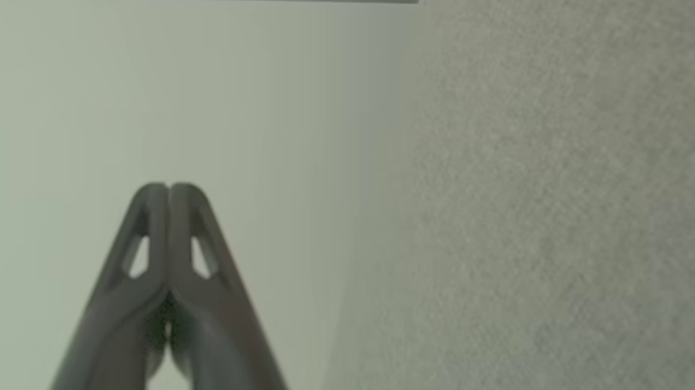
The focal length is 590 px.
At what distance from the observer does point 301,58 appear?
0.720 metres

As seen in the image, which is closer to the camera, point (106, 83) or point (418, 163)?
point (418, 163)

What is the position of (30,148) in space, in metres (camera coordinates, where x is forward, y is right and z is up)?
(0.712, -0.414, 0.061)

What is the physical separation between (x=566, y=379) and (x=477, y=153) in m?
0.107

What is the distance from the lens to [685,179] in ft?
0.626

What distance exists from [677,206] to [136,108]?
25.00 inches

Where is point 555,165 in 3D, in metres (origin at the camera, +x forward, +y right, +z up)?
(0.245, 0.074, 0.011)

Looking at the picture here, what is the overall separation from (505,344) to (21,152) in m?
0.667

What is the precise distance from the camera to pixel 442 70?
34.8 centimetres

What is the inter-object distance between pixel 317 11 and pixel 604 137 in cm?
51.9

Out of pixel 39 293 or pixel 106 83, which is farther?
pixel 39 293

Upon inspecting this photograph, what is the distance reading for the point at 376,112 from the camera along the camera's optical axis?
786mm

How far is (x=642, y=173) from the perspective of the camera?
205 mm

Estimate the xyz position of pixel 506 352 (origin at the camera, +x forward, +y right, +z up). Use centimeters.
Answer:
(27.3, 6.3, -6.4)

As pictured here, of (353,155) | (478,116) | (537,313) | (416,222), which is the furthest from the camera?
(353,155)

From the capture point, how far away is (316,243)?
3.004 feet

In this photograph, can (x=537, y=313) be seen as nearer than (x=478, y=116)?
Yes

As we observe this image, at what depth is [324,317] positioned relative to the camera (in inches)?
40.18

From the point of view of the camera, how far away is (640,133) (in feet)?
0.677

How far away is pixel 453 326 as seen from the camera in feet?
1.047

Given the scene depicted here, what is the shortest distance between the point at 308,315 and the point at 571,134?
823 millimetres

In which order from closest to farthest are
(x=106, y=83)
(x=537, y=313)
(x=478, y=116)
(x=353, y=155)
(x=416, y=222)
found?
(x=537, y=313)
(x=478, y=116)
(x=416, y=222)
(x=106, y=83)
(x=353, y=155)

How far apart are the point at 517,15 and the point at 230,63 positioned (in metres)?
0.487
